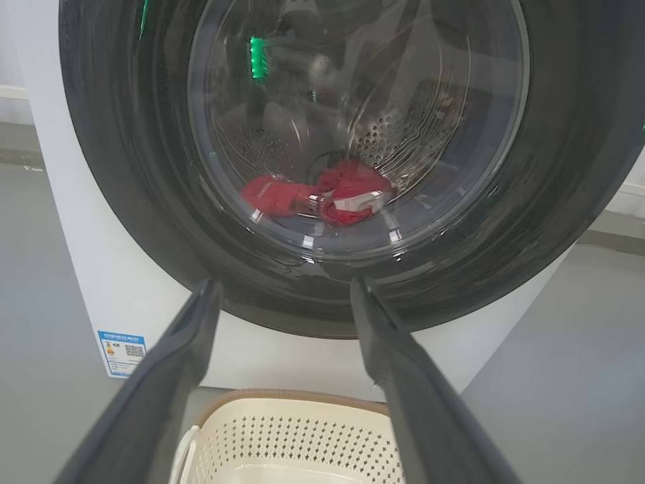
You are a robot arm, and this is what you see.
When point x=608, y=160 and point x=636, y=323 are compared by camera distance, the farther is point x=636, y=323.
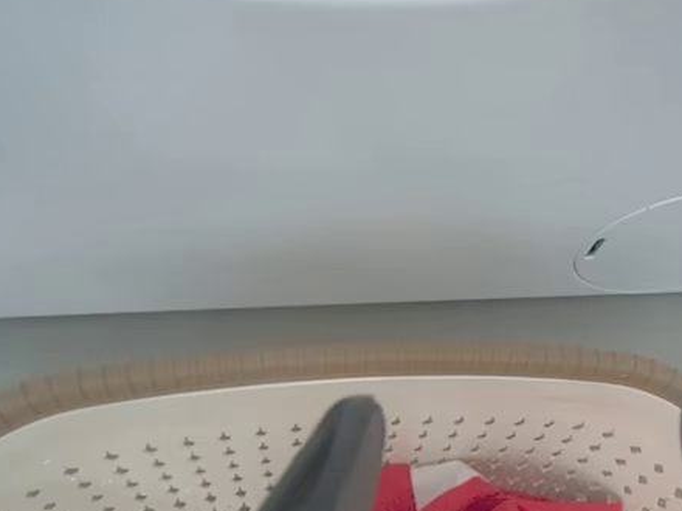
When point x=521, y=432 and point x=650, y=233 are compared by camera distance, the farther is point x=650, y=233.
